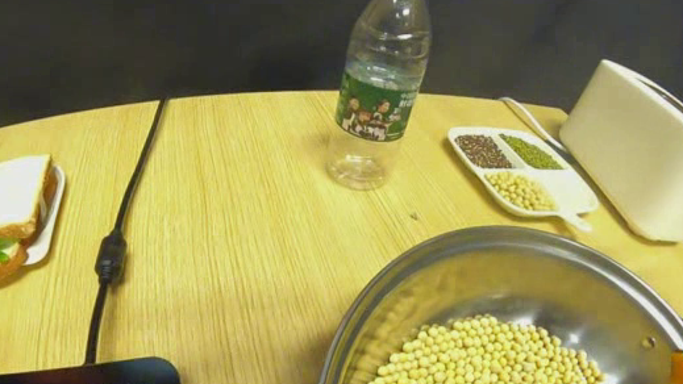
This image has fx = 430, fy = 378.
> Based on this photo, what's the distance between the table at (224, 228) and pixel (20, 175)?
roughly 19.0 cm
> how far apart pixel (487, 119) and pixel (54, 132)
roughly 55.0 cm
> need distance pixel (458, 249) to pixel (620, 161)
roughly 34.4 cm
